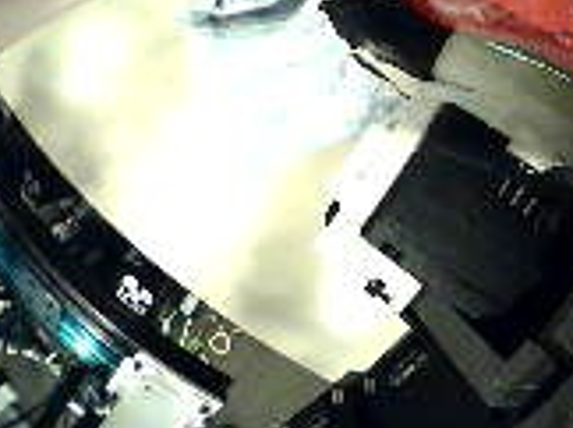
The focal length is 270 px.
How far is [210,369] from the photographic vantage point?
36.5cm

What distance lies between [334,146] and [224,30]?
171 millimetres

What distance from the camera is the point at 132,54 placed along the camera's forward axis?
0.838 ft

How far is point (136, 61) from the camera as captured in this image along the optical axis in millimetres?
258

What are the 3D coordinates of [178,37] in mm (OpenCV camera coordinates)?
(-123, -195, 246)

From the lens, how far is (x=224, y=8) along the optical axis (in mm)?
197

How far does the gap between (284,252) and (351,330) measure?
136mm

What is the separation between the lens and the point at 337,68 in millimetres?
232

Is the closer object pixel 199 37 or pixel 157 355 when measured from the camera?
pixel 199 37

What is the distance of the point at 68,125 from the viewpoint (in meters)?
0.289

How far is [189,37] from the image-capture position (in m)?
0.241

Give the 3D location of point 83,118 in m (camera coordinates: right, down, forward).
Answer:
(-0.270, -0.117, 0.284)

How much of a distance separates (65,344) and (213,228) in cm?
34.7

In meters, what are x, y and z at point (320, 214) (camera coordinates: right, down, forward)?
(0.036, 0.001, 0.288)

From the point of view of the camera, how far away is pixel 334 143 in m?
0.263

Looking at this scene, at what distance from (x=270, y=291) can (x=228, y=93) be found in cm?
23.1

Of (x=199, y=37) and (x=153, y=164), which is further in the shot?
(x=153, y=164)

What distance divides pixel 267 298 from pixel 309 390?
1.338 m

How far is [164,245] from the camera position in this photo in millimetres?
319

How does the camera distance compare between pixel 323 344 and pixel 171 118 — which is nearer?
pixel 171 118

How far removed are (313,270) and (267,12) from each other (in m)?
0.287
